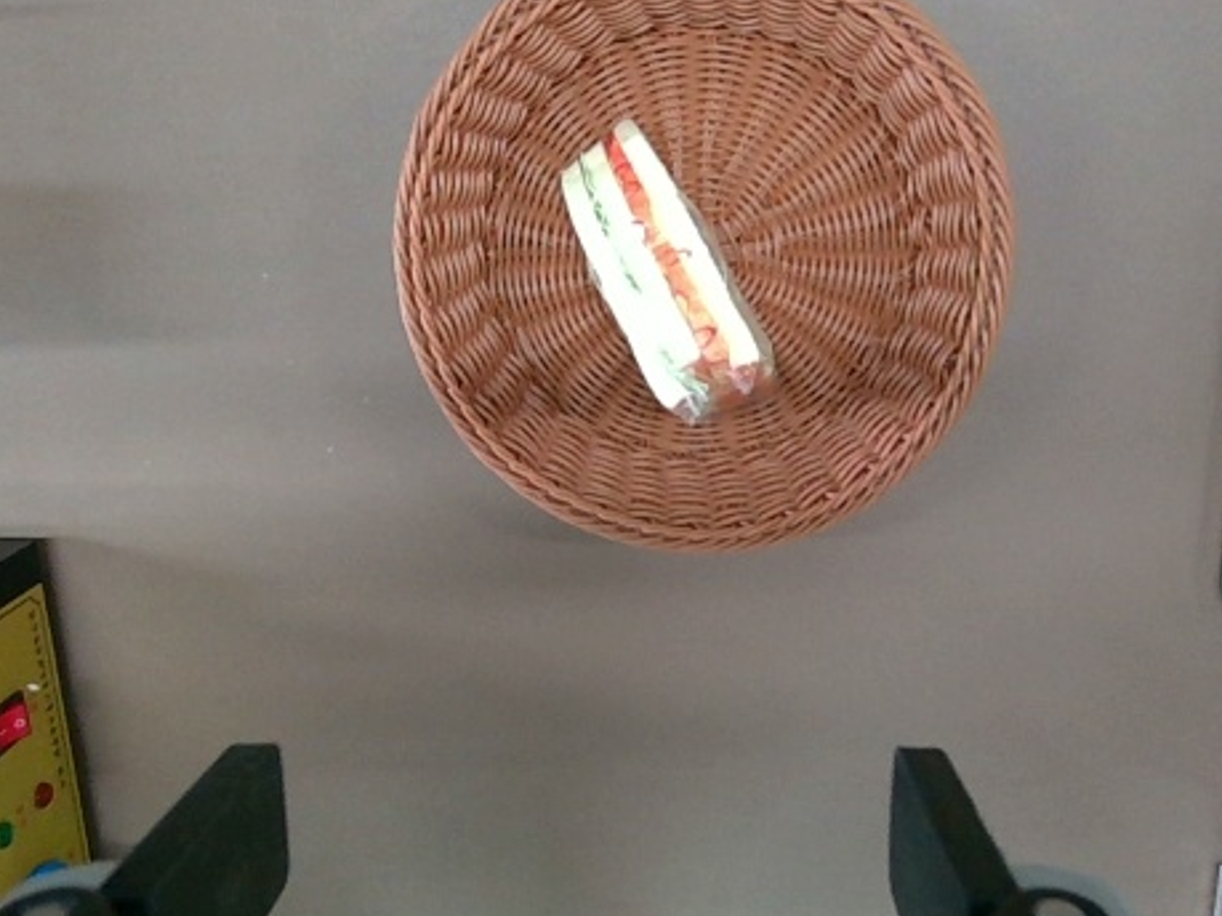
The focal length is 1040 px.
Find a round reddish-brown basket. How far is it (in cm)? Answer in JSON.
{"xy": [879, 129], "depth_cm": 51.2}
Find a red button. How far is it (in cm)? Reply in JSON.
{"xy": [3, 738], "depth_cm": 55.3}
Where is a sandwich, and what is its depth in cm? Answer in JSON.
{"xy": [661, 272], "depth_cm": 45.2}
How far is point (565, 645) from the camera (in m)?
0.60
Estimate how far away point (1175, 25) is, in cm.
51.1
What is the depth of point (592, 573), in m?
0.59
